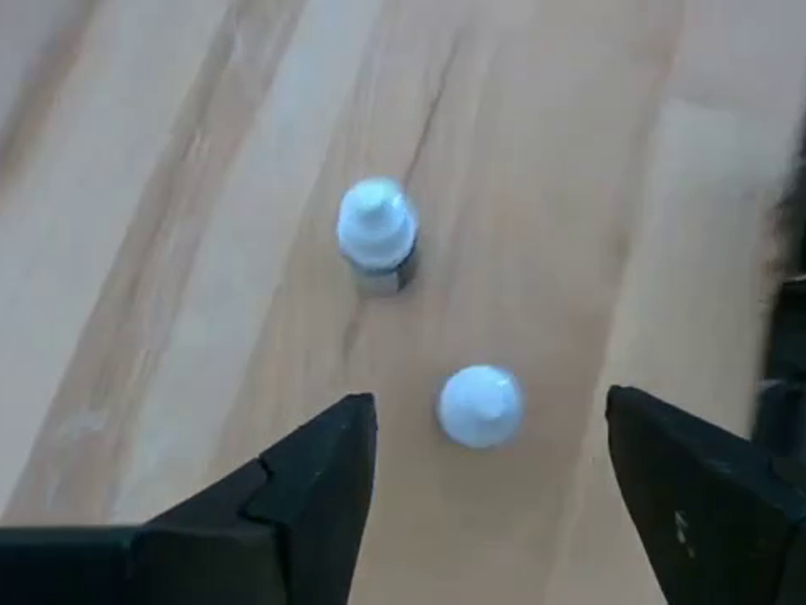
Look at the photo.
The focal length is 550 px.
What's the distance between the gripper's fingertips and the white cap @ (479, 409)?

0.1 in

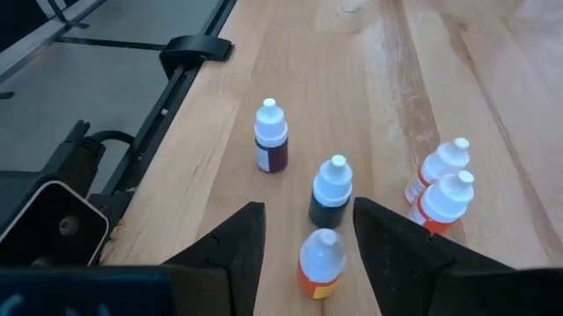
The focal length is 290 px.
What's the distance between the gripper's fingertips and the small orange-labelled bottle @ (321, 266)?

0.8 in

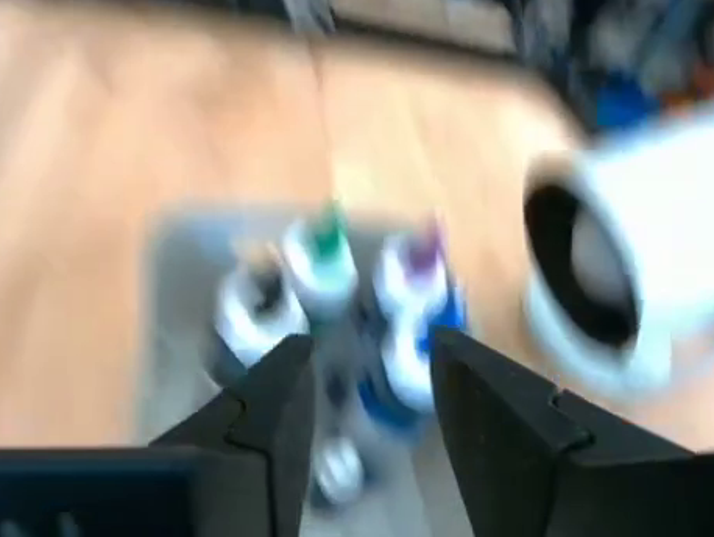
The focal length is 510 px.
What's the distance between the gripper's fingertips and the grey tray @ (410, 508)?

6.4 in

